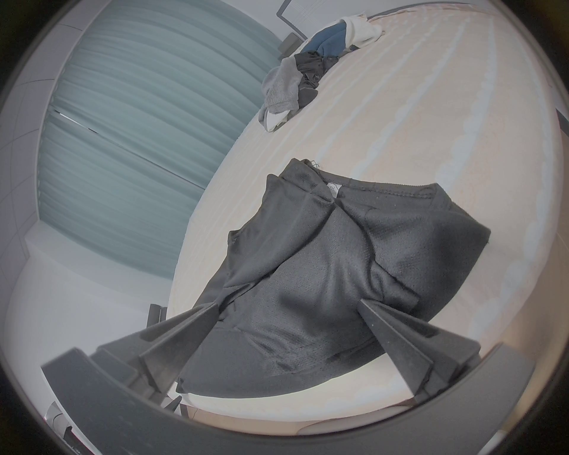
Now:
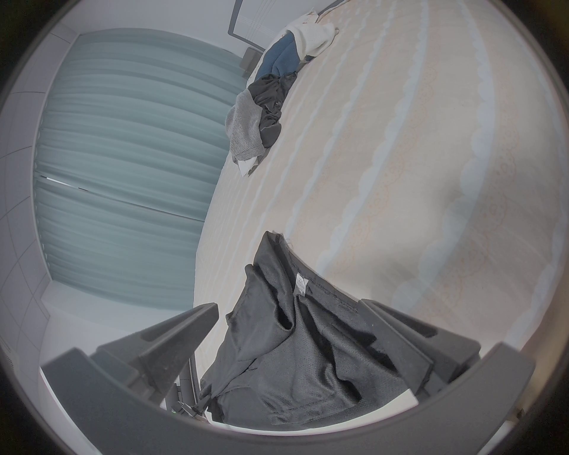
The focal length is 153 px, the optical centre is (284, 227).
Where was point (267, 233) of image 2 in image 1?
[293, 159]
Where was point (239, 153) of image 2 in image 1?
[274, 104]
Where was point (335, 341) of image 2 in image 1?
[383, 219]
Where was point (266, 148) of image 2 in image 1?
[299, 107]
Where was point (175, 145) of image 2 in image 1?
[196, 107]
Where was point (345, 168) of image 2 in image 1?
[383, 107]
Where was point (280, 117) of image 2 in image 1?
[318, 86]
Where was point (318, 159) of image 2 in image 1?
[356, 105]
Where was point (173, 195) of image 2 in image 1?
[182, 155]
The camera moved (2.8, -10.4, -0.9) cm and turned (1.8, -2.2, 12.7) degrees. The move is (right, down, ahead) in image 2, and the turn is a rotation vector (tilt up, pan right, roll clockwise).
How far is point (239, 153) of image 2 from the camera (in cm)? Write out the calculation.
Match in image 1: (274, 104)
Lens distortion: too large to triangulate
Depth by eye ~ 33.2 cm
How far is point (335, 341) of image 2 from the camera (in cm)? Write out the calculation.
Match in image 1: (383, 219)
Lens distortion: too large to triangulate
Depth by eye ~ 9.8 cm
